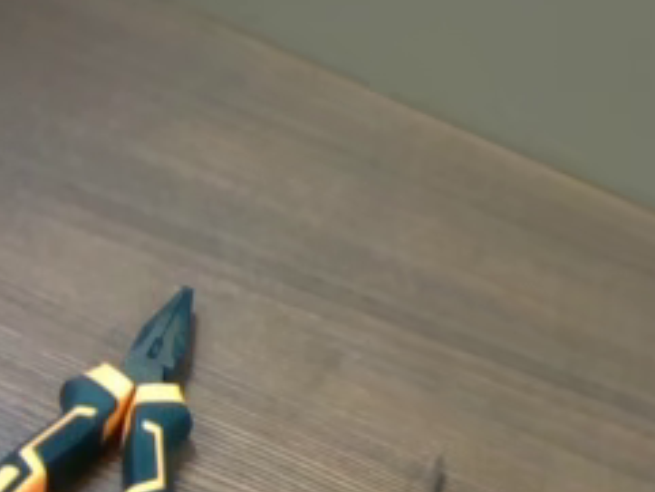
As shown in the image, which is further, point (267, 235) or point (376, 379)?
point (267, 235)

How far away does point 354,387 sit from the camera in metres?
0.37

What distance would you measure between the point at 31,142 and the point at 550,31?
1.055 ft

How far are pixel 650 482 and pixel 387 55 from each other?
1.218 feet

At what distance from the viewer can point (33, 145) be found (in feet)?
1.53

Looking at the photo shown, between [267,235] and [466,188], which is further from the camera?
[466,188]

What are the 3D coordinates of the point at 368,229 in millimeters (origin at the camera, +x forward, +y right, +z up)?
(480, 23, 9)

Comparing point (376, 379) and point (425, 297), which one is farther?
point (425, 297)

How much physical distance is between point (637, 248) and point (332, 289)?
0.23 m

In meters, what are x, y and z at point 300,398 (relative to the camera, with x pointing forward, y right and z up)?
(0.361, -0.009, -0.060)

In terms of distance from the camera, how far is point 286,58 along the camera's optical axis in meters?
0.64

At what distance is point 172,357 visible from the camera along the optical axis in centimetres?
34.6

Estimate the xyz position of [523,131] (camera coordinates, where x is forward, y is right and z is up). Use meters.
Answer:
(0.618, 0.139, 0.082)

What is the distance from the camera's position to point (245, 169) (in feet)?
1.64

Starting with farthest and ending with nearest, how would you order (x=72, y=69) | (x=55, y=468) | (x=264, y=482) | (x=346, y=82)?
1. (x=346, y=82)
2. (x=72, y=69)
3. (x=264, y=482)
4. (x=55, y=468)

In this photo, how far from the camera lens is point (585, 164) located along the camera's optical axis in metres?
0.61

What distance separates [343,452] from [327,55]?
37.5 centimetres

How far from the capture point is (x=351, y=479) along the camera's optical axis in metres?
0.33

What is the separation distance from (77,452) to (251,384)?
0.08 meters

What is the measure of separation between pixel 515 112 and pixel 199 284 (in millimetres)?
299

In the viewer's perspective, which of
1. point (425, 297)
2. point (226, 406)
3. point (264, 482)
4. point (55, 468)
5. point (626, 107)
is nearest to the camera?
point (55, 468)

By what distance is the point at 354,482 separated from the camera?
0.33 meters

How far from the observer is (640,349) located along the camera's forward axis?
450 mm
